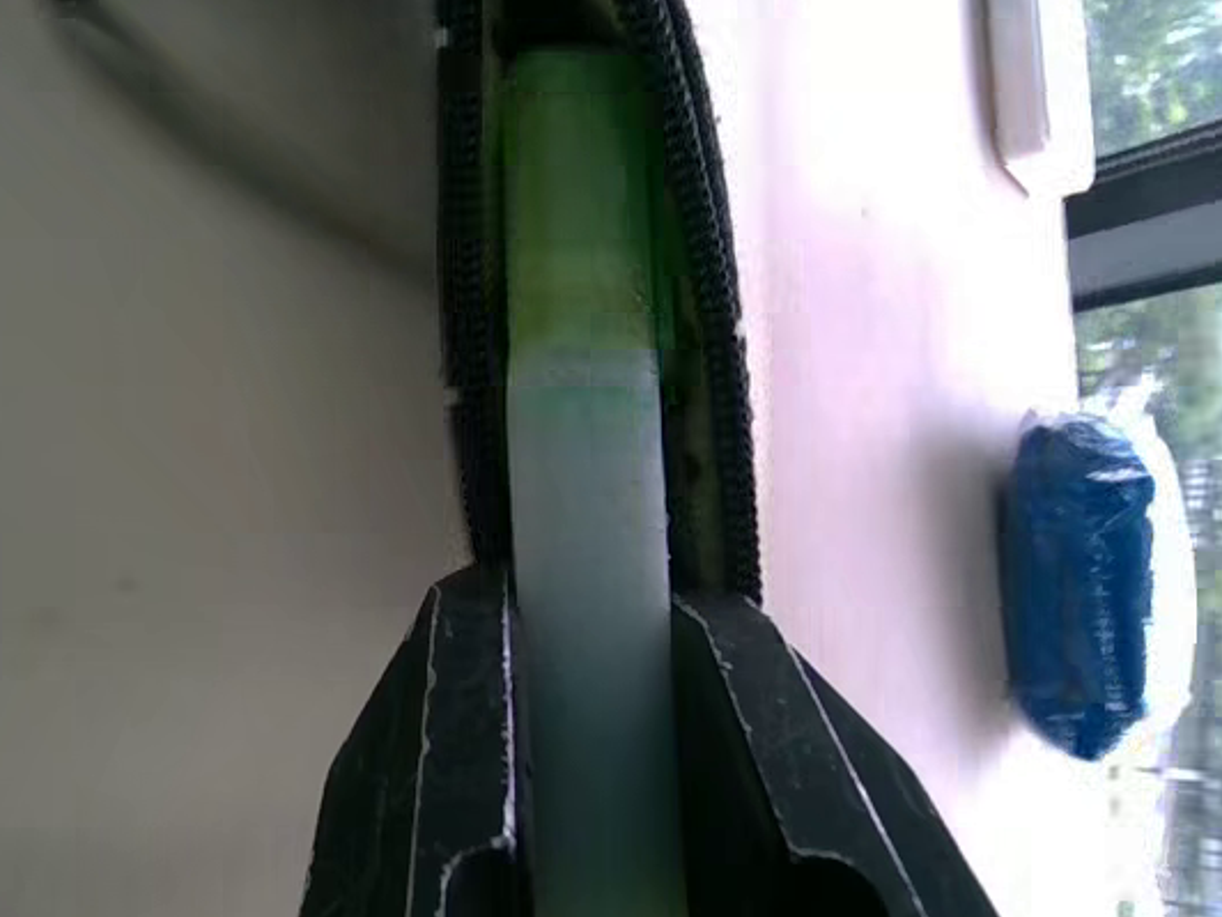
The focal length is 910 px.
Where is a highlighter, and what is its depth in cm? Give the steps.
Location: (586, 520)
Endpoints: (512, 549), (666, 540)
Size in the image = √((666 - 512)² + (549 - 540)²) = 154 px
Physical size ≈ 1.4 cm
Depth = focal length · physical size / size in the image = 910 · 1.4 / 154 = 8.3 cm
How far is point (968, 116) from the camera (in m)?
0.432
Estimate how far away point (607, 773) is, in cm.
7.9
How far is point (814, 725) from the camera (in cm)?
6.7
